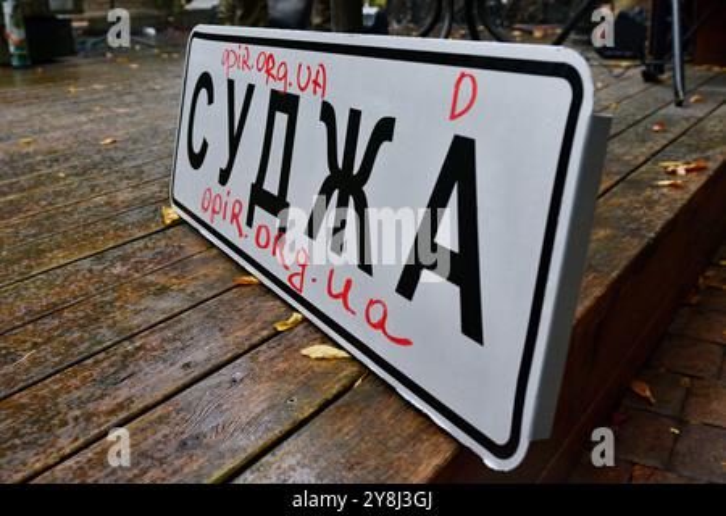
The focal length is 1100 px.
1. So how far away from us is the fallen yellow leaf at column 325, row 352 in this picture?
Somewhere near 158 cm.
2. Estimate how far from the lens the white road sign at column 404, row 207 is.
146 cm from the camera.
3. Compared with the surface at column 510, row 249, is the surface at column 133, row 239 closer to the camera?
No
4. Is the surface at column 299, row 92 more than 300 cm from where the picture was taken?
No
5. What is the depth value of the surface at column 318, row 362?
Its depth is about 156 cm.
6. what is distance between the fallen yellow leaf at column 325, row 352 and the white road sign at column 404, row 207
Roughly 26 cm.
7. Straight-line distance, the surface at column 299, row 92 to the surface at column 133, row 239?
That's roughly 52 cm.
